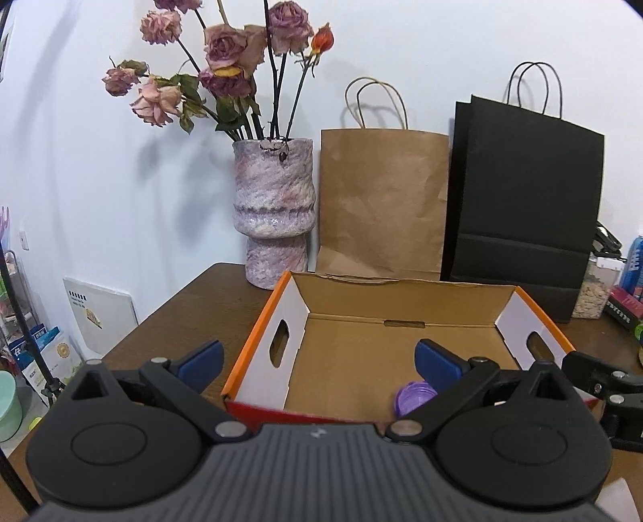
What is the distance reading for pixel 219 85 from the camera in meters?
0.301

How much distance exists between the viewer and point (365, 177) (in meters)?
0.449

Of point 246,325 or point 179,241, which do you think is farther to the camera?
point 179,241

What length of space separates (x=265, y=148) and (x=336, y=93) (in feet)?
0.602

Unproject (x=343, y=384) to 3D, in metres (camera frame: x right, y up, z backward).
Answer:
(0.025, -0.125, -0.303)

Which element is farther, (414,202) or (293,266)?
(293,266)

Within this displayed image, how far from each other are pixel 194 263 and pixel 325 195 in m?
0.361

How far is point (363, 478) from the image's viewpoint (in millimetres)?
44

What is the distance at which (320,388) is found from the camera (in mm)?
297

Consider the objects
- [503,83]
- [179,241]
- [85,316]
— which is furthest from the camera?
[85,316]

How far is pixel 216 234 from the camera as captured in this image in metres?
0.612

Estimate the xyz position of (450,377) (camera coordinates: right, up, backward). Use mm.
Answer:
(50, -42, -103)

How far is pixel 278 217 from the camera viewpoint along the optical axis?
43.5 centimetres

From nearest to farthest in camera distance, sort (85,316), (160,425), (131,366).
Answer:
1. (160,425)
2. (131,366)
3. (85,316)

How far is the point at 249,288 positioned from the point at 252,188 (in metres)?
0.173

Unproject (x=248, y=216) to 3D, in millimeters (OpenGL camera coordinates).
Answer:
(-107, 78, -438)

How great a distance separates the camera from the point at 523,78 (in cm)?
36.3

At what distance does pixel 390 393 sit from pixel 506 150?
35.5 centimetres

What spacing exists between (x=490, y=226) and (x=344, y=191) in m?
0.234

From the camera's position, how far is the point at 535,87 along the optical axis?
36.2cm

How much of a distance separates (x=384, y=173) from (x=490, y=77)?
27.6 centimetres

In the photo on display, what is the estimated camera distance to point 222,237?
0.612m

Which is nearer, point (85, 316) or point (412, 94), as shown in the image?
point (412, 94)
